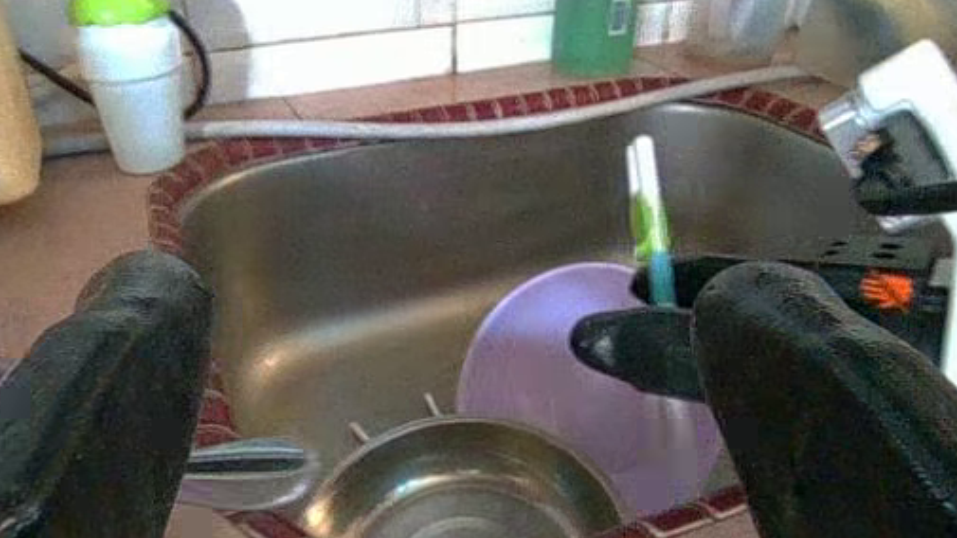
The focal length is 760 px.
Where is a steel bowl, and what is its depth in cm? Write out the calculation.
Pixel: (451, 495)
Edges: (315, 494), (613, 494)
Size in pixels = 613 - 315 = 298 px
Real size: about 14.7 cm
Depth = focal length * real size / size in pixels = 760 * 14.7 / 298 = 37.5 cm
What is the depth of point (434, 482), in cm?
39.3
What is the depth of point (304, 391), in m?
0.474
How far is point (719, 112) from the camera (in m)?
0.549
